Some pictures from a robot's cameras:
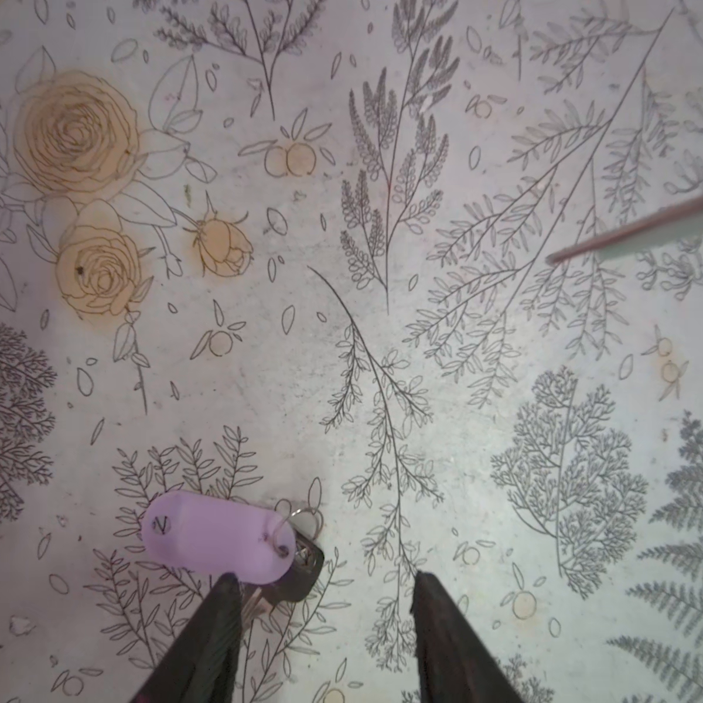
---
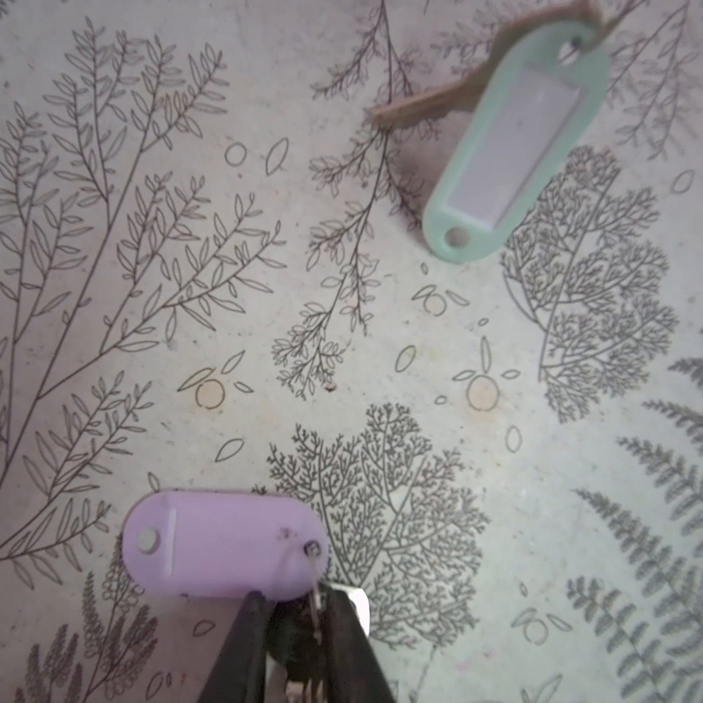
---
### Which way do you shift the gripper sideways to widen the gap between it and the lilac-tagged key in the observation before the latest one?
right

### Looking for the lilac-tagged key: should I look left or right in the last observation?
left

